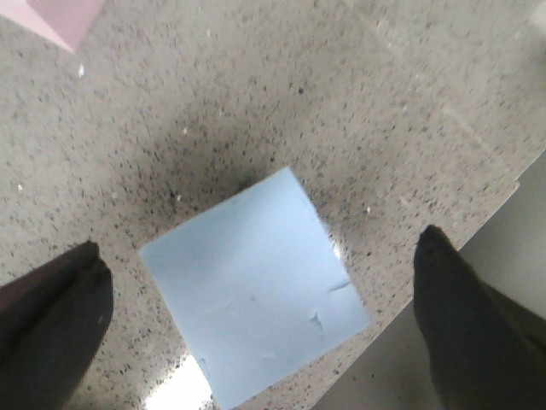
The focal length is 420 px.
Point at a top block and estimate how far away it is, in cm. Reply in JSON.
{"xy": [257, 295], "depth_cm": 13.9}
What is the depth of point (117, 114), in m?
0.26
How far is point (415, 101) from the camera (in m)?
0.27
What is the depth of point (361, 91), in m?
0.27
